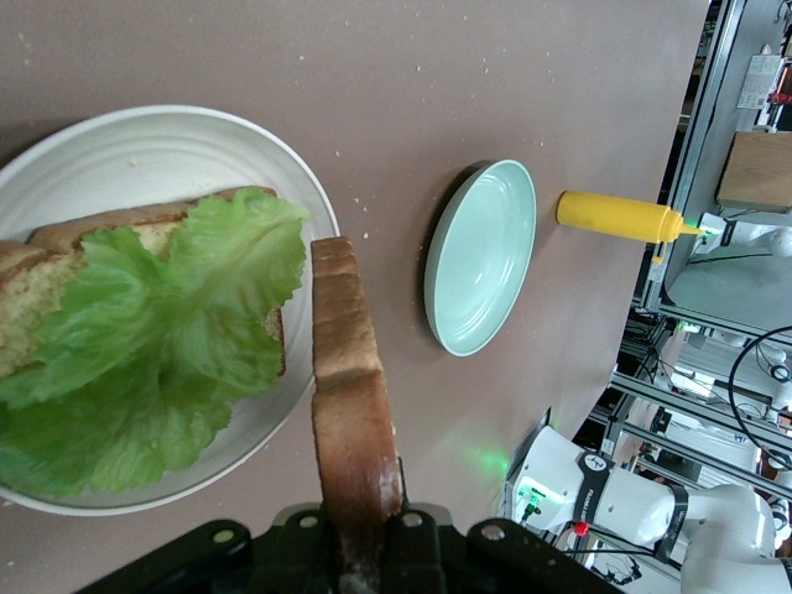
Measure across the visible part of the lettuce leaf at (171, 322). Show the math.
Real size ≈ 16.3 cm
Endpoints: (70, 495), (251, 187)
Size in the image = √((251 - 70)² + (495 - 187)²) = 357 px
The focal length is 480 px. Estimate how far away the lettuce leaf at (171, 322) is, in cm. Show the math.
Distance from the camera = focal length · real size / size in the image = 480 · 16.3 / 357 = 21.9 cm
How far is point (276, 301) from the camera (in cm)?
24.5
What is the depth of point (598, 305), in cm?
109.7
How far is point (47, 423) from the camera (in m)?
0.189
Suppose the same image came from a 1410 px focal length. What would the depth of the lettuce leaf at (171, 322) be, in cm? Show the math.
Distance from the camera = focal length · real size / size in the image = 1410 · 16.3 / 357 = 64.4 cm
